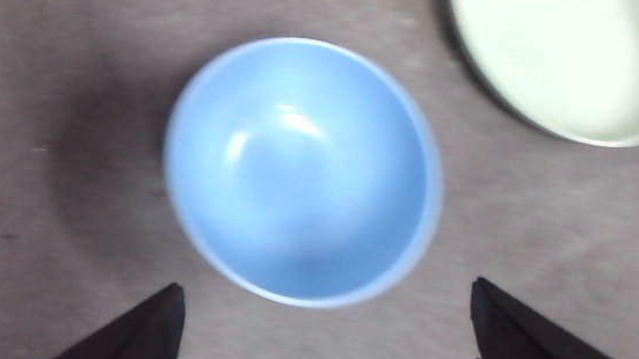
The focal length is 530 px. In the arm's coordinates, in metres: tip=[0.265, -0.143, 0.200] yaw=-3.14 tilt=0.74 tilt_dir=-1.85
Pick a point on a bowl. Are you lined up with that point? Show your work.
Bowl: at (302, 169)
Spot straight below the gripper: (251, 334)
Offset right in the picture ≈ 0.023 m
Offset up in the picture ≈ 0.090 m
Picture right, in the arm's axes = (cos(yaw), sin(yaw)) = (cos(-3.14), sin(-3.14)) = (-1.000, -0.002)
Picture up, in the arm's axes = (-sin(yaw), cos(yaw)) = (0.002, -1.000)
Move = offset right × picture right + offset up × picture up = 0.023 × (-1.000, -0.002) + 0.090 × (0.002, -1.000) = (-0.023, -0.090) m
Target = tip + move = (0.265, -0.143) + (-0.023, -0.090) = (0.242, -0.233) m
Length of the move = √((-0.023)² + (-0.090)²) = 0.093 m
Lined up (within 0.02 m)? 0.093 ≥ 0.02, so no
